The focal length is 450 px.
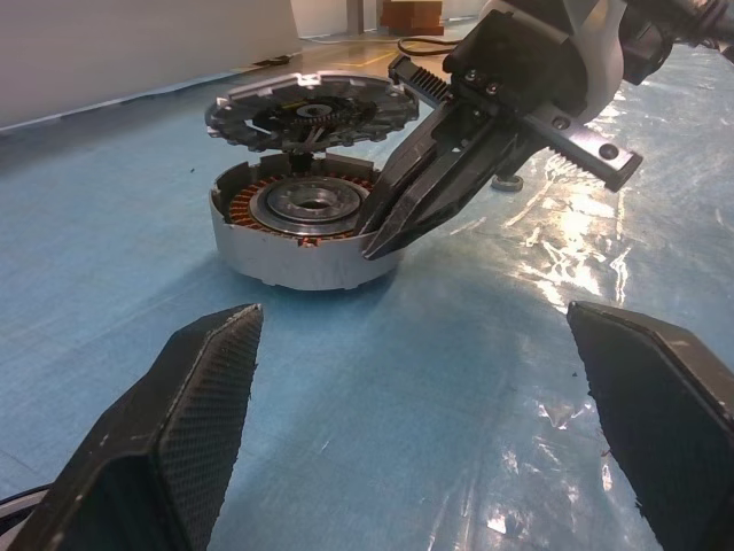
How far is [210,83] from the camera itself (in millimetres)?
660

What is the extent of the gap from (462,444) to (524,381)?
3.7cm

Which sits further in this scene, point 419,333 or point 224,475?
point 419,333

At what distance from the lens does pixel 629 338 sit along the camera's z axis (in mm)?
79

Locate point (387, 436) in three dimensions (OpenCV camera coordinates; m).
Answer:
(0.006, 0.049, 0.140)

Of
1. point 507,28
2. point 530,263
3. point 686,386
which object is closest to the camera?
point 686,386

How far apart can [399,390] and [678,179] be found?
278 mm

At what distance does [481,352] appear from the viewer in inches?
6.75

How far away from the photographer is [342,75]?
0.164 meters

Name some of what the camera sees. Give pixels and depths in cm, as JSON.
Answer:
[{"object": "motor housing", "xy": [301, 223], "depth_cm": 19.5}, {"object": "lid", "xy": [310, 105], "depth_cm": 17.6}]

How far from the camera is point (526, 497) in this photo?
12.4 cm

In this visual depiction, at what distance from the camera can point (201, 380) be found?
7.1cm

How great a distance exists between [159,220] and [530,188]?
0.238 meters

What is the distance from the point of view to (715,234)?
0.805ft

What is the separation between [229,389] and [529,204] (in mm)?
239

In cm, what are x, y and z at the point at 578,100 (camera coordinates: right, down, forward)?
(8.2, -7.0, 17.6)

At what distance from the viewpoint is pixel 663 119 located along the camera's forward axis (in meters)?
0.437

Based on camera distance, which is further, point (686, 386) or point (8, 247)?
point (8, 247)
